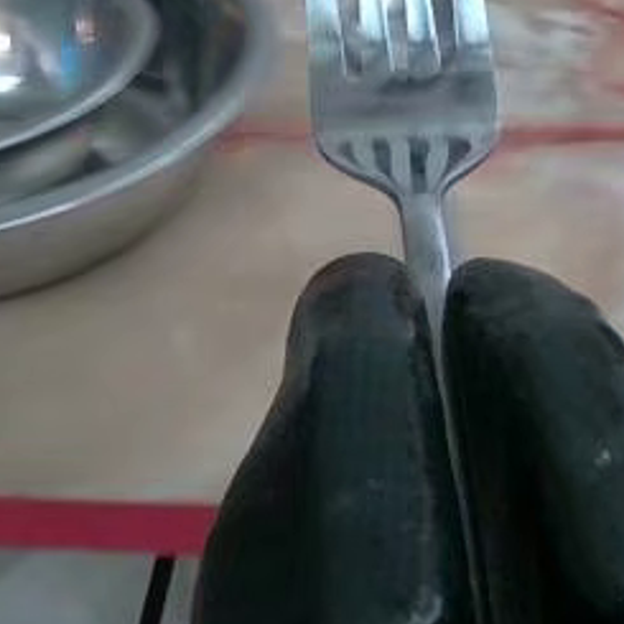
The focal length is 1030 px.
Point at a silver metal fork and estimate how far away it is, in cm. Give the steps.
Location: (403, 75)
Edges: (312, 89), (495, 76)
Size in pixels = √((495 - 312)² + (89 - 76)²) = 183 px
Physical size ≈ 2.3 cm
Distance = focal length × physical size / size in pixels = 1030 × 2.3 / 183 = 12.9 cm
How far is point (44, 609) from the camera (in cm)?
92.0
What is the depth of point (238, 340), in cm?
22.8
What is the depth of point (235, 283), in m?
0.242
